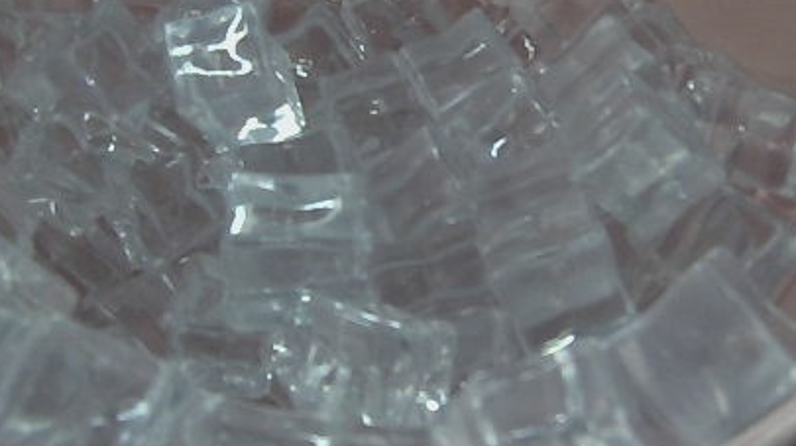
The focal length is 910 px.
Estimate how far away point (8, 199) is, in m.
0.160
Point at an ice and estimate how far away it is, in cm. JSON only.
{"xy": [230, 71], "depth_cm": 18.9}
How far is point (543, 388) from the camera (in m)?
0.111
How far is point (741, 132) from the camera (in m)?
0.184
